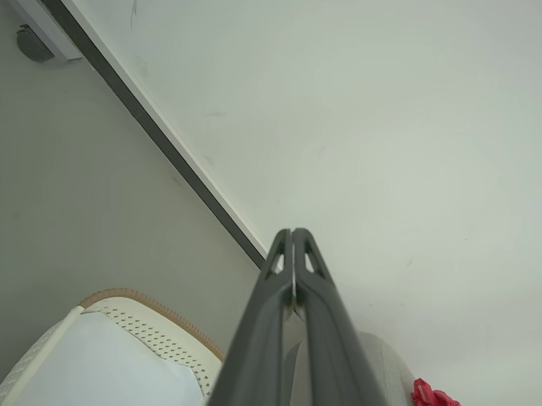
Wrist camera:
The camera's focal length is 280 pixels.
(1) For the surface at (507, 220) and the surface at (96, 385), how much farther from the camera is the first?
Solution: The gap is 10.9 in.
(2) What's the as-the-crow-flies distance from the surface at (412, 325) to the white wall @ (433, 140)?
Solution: About 25.3 in, straight-line.
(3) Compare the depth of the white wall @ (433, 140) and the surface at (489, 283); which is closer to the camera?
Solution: That would be the white wall @ (433, 140).
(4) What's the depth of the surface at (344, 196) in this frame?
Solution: Roughly 27.8 in.
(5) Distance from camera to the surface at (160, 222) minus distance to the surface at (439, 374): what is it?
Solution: My estimate is -13.0 in.
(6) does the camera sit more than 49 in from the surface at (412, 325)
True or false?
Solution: false
